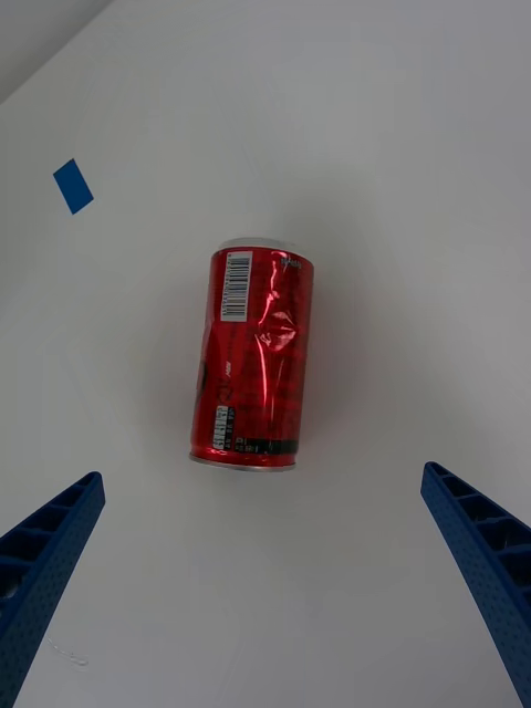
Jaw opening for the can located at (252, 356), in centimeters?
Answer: 4.9 centimeters.
